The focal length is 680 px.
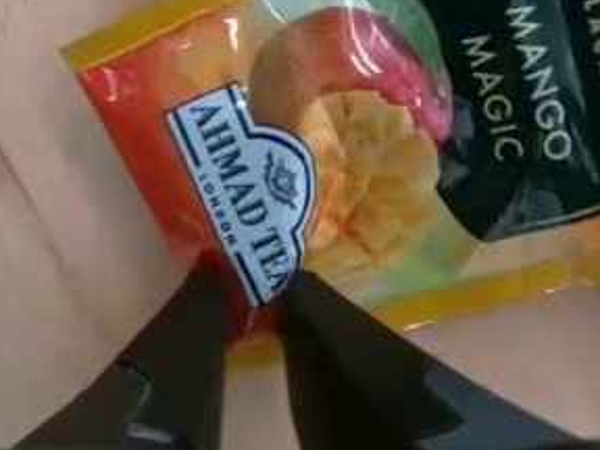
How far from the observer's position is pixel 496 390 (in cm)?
13.0

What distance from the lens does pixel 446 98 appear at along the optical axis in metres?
0.099

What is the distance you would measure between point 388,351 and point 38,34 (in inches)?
3.27

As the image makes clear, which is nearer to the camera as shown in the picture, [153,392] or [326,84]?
[153,392]

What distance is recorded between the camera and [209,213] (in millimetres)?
99

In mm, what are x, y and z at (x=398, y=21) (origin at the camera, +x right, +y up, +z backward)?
(13, 28, -96)

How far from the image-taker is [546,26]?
0.096 metres

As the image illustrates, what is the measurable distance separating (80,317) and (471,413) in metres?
0.077

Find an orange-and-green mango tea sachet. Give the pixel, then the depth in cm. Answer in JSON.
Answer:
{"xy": [413, 96], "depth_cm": 9.8}

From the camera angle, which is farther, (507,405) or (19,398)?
(19,398)

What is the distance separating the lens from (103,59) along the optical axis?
9.4 centimetres

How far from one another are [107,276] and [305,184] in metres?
0.045

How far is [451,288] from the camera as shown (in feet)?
0.346

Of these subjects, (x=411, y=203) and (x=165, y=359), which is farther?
(x=411, y=203)

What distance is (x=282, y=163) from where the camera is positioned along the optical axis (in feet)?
0.320

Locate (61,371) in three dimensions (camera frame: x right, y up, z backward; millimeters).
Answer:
(-44, -27, -121)

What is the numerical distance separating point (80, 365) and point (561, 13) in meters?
0.096

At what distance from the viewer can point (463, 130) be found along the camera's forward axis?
0.330 ft
